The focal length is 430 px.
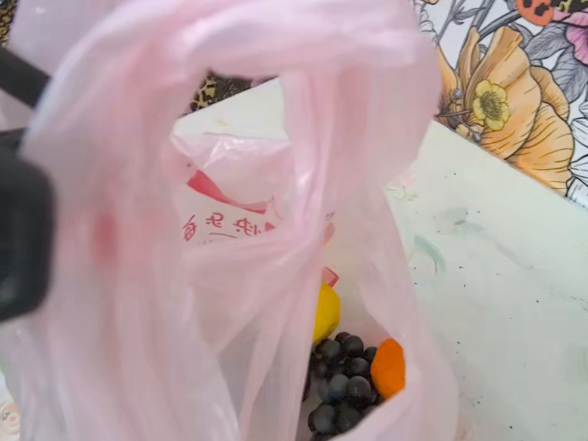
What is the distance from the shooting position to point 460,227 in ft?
1.607

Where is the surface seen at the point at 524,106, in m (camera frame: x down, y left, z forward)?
(-0.134, -0.297, 0.547)

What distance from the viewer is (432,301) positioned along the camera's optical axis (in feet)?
1.386

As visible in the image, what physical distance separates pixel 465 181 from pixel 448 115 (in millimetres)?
150

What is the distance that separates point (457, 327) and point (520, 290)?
85 mm

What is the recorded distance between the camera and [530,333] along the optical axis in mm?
394

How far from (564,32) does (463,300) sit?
0.995ft

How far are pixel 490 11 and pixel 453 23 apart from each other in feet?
0.182

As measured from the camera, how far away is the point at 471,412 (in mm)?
346

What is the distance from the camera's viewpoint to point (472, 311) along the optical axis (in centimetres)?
41.3

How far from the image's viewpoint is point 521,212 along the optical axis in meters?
0.503

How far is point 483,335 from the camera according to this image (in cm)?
39.5

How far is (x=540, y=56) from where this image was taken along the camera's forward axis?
0.509 metres

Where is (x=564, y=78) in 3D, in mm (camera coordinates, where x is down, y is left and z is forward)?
(-152, -313, 494)

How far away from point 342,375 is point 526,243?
0.283m

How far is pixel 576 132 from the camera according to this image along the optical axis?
50.6 centimetres

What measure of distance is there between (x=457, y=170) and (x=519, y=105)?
0.361ft

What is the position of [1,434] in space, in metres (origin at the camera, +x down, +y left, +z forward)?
(0.167, 0.242, 0.353)
